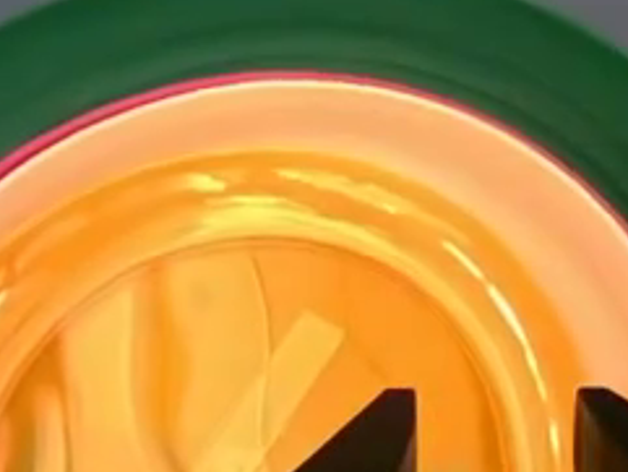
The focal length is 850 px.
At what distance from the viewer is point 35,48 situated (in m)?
0.239

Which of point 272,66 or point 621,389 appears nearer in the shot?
point 621,389

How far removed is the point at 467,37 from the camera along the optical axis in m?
0.242

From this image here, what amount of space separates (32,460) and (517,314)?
0.115 meters

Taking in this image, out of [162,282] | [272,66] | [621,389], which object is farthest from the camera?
[272,66]

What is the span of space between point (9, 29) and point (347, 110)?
95 mm

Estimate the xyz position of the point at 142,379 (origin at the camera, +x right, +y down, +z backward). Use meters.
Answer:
(-0.039, 0.034, -0.202)

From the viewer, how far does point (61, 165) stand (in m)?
0.217

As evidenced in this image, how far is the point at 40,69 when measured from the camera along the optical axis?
238 millimetres

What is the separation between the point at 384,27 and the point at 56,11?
0.091 metres

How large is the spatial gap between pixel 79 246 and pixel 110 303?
1.6 cm

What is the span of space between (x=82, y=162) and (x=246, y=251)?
0.046 metres

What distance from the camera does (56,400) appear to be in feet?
0.654

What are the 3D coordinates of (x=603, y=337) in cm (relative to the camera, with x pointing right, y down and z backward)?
(6.8, 2.4, -19.1)

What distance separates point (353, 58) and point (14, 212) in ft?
0.322

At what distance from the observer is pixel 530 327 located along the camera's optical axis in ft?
0.646

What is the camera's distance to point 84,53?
9.47 inches

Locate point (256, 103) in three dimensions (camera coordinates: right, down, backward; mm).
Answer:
(-14, -34, -225)

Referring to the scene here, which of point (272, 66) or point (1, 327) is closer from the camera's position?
point (1, 327)

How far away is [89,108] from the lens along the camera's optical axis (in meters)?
0.234

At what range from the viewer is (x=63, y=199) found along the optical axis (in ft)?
0.708

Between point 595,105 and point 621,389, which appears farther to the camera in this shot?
point 595,105

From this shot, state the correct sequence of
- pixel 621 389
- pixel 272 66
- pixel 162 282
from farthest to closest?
1. pixel 272 66
2. pixel 162 282
3. pixel 621 389
